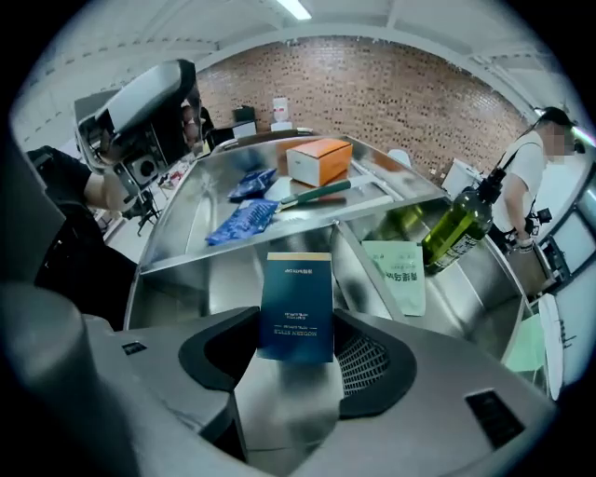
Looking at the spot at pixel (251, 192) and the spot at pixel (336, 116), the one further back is the spot at pixel (336, 116).
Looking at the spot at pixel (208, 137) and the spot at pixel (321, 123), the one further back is the spot at pixel (321, 123).
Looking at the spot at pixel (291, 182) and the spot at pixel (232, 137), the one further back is the spot at pixel (232, 137).
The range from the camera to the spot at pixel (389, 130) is 2.25 metres.
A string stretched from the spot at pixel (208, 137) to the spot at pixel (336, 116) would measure 2.74 metres.
